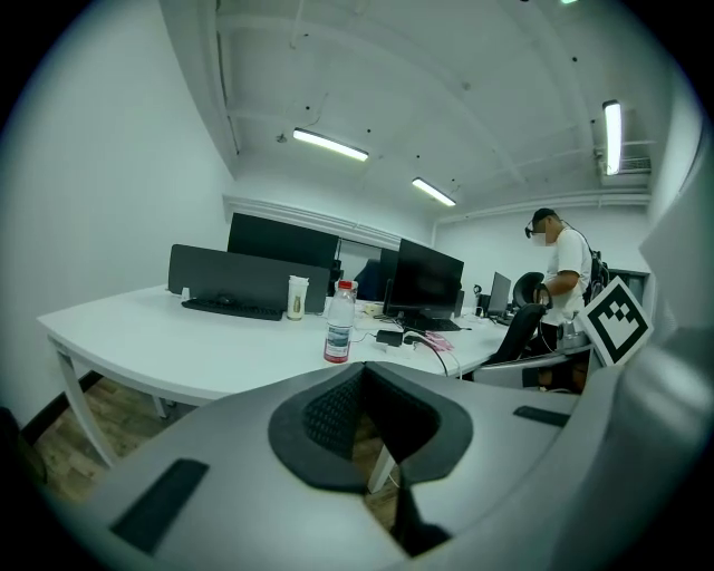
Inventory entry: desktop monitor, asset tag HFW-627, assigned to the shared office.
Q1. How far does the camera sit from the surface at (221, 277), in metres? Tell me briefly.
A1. Around 0.6 m.

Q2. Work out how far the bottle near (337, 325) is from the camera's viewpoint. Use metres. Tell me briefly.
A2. 0.4 m or so.

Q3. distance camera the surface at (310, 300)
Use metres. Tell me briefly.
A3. Close to 0.8 m.

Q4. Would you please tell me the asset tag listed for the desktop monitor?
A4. The asset tag listed for the desktop monitor is HFW-627.

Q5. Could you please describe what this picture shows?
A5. A wide-angle view of a white-walled office shows a gripper in front of a white desk with monitors and other items on it, while a person in a cap and white shirt stands on the right.

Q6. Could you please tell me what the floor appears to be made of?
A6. Wood or wood-look planks.

